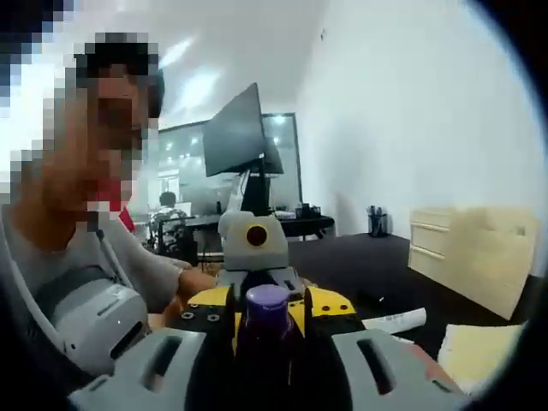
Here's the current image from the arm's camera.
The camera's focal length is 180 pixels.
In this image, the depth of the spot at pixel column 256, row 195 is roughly 128.8 cm.
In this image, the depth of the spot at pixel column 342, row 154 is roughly 119.4 cm.
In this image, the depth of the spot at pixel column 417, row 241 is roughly 32.4 cm.
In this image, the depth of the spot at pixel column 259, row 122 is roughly 68.6 cm.
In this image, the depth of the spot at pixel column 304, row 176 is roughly 246.3 cm.
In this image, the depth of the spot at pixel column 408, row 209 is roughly 58.6 cm.
